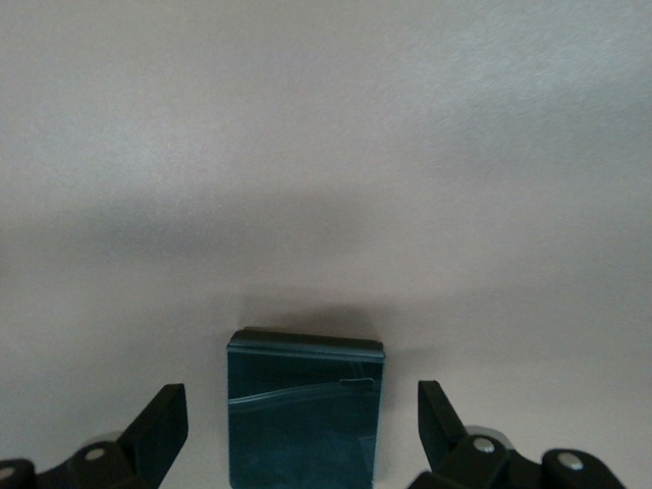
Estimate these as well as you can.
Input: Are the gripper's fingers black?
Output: Yes, they're black.
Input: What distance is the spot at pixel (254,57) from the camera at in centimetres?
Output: 16.6
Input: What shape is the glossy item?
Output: The glossy item is roughly rectangular.
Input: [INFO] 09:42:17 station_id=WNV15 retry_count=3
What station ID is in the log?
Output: The station ID in the log is WNV15.
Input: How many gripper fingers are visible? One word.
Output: Two
